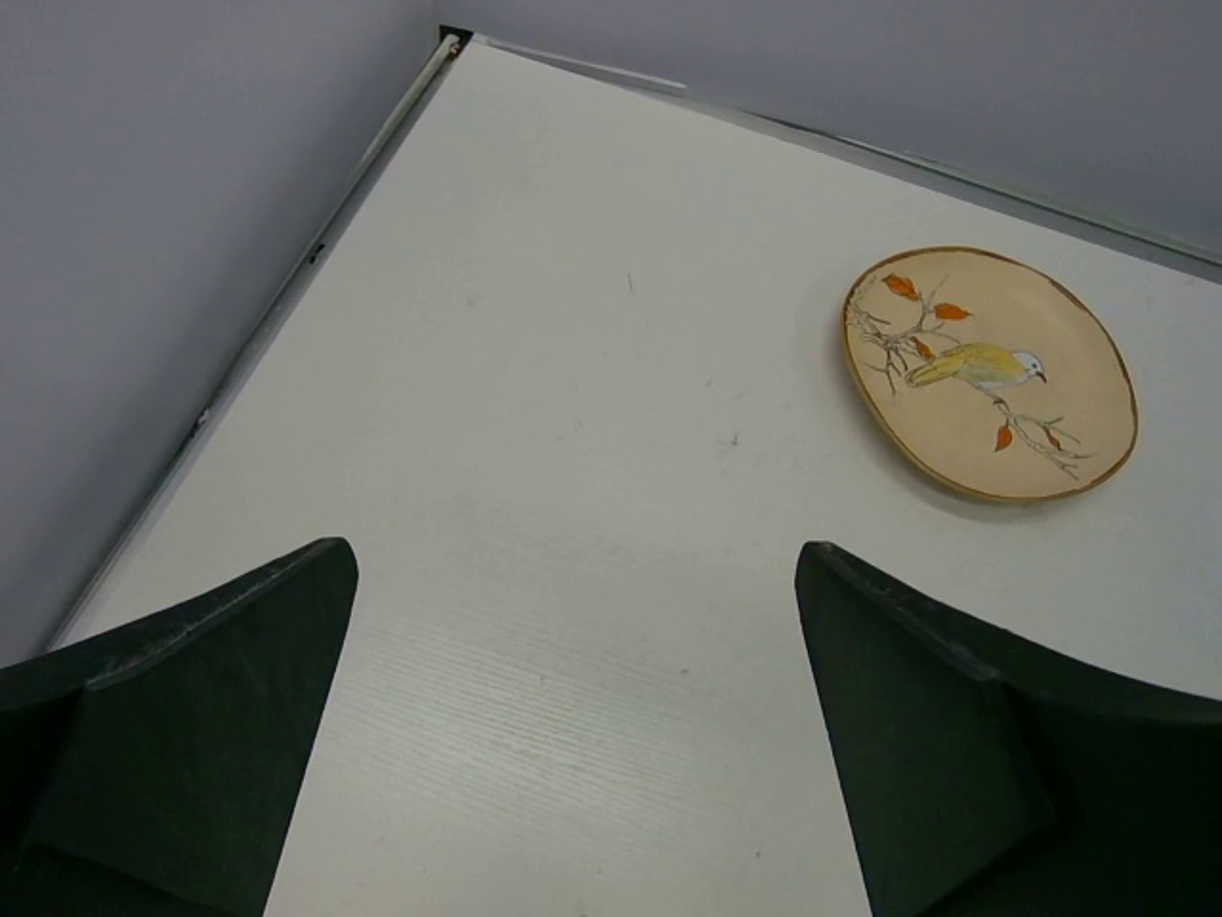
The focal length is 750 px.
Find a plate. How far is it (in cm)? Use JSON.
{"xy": [982, 363], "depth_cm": 49.6}
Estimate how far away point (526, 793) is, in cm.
35.2
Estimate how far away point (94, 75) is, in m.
0.315
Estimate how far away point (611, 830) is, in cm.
34.9
